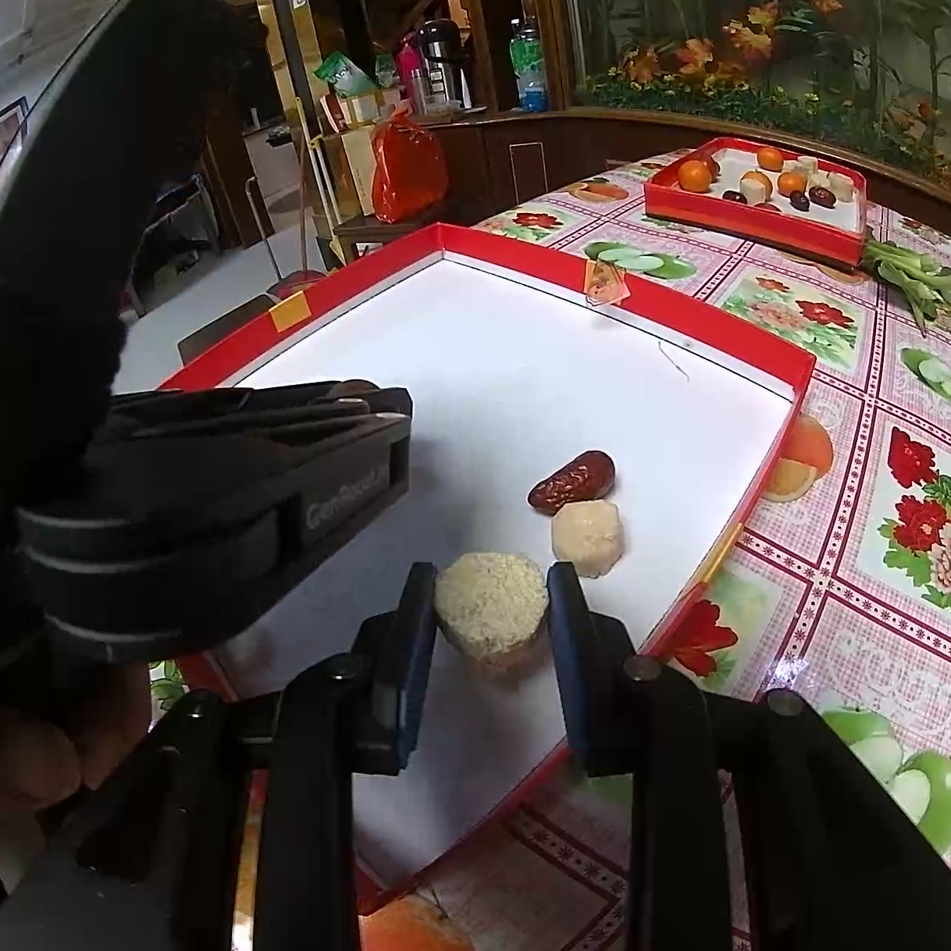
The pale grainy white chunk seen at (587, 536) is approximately 0.9 inches in width.
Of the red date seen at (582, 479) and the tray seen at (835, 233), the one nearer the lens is the red date.
